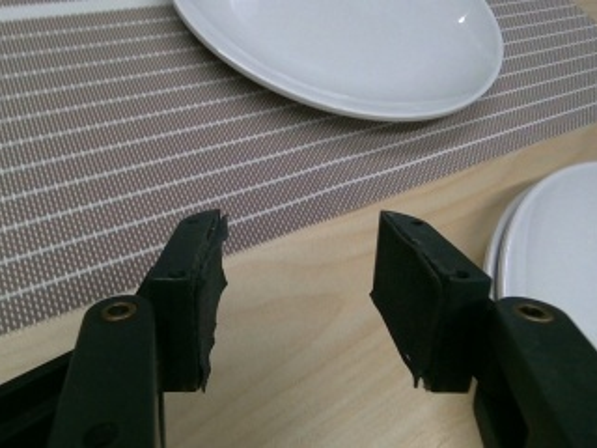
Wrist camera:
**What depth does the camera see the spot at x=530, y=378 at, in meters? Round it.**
0.06 m

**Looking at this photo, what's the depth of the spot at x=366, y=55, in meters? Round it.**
0.24 m

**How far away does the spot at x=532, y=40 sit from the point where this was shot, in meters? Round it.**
0.30 m

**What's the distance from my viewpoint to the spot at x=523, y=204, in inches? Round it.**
7 in

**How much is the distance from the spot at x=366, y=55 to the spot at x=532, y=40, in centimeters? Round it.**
15 cm

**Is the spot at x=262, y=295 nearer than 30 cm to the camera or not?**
yes

